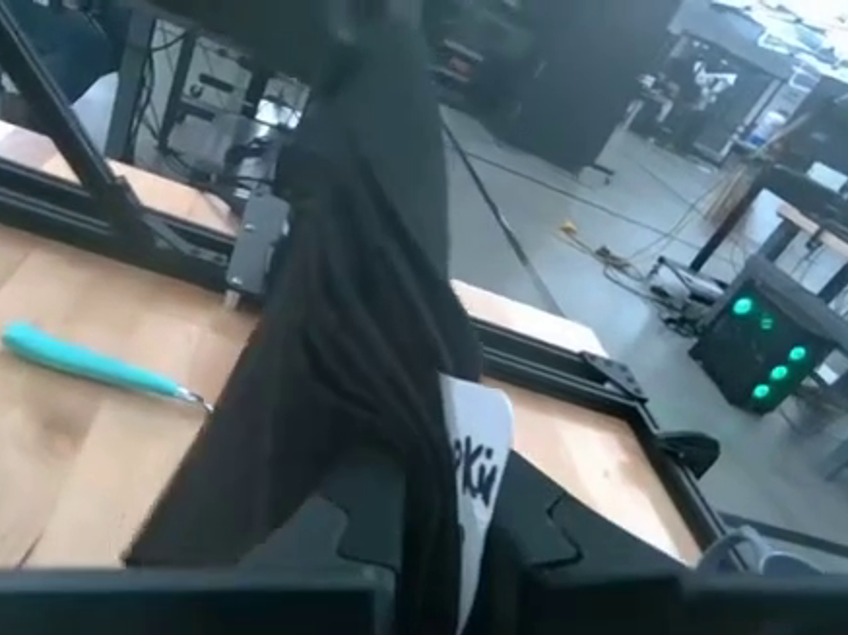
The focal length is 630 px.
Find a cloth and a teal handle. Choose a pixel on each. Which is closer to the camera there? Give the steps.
Cloth: at (361, 336), depth ≈ 10.8 cm
Teal handle: at (45, 350), depth ≈ 38.7 cm
Depths: 10.8 < 38.7
Closer to the camera: cloth
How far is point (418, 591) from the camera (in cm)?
7.9
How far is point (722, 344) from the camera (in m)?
3.302
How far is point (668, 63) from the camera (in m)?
4.533
